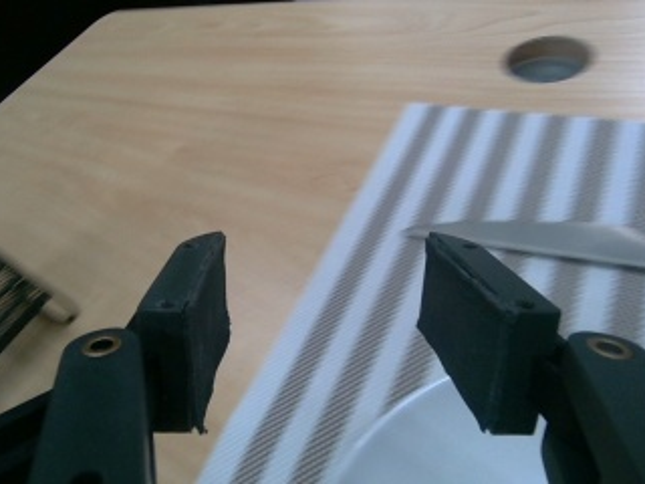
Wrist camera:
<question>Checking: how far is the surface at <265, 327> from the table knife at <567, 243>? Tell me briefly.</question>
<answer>The table knife at <567, 243> lies at a distance from the surface at <265, 327> of about 15.0cm.</answer>
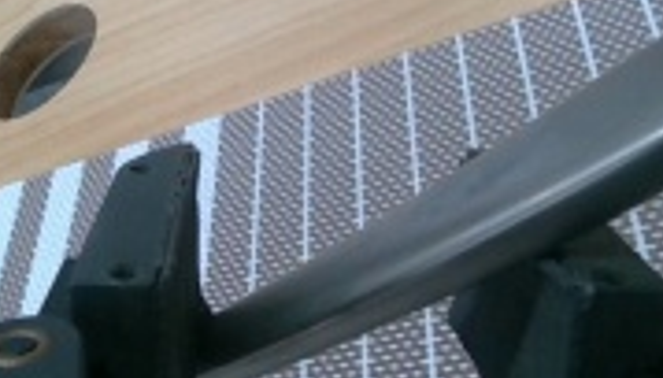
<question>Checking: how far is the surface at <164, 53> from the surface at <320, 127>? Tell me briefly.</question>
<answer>The surface at <320, 127> lies at a distance from the surface at <164, 53> of about 7.0cm.</answer>
